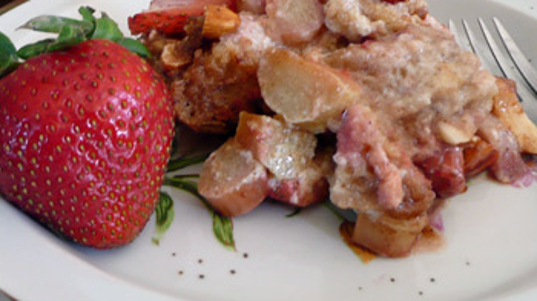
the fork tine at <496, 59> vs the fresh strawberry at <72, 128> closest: fresh strawberry
